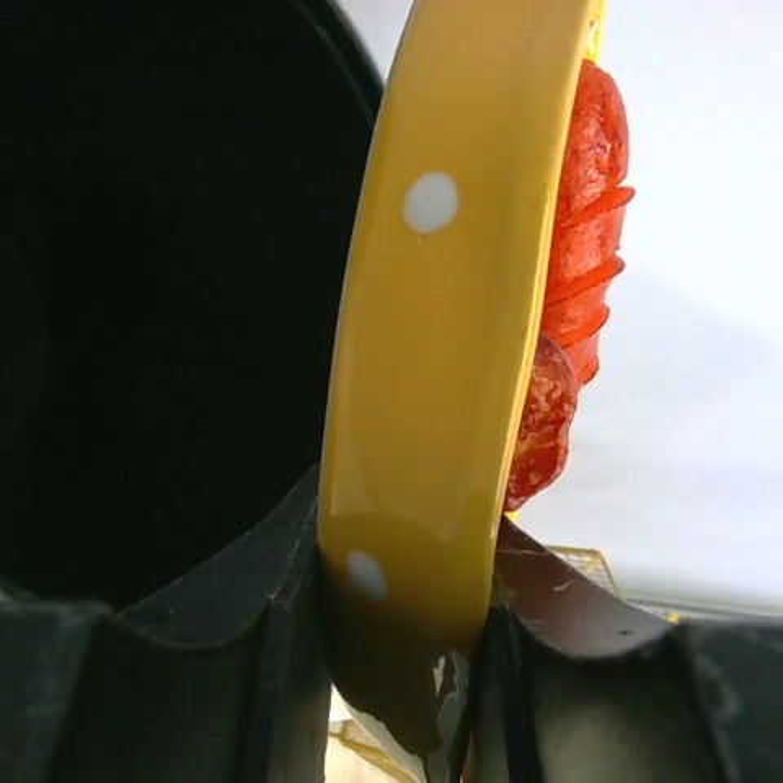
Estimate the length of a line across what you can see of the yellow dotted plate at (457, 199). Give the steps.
True size ≈ 2.3 cm
Edges: (335, 354), (523, 391)
Size in the image = √((523 - 335)² + (391 - 354)²) = 192 px
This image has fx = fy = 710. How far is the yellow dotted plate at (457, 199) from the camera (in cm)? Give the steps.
Distance from the camera = focal length · true size / size in the image = 710 · 2.3 / 192 = 8.5 cm
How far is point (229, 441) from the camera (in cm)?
34.1
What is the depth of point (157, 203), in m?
0.36
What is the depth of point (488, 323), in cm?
7.8
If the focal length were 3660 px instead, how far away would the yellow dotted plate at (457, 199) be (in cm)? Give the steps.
Distance from the camera = focal length · true size / size in the image = 3660 · 2.3 / 192 = 43.8 cm
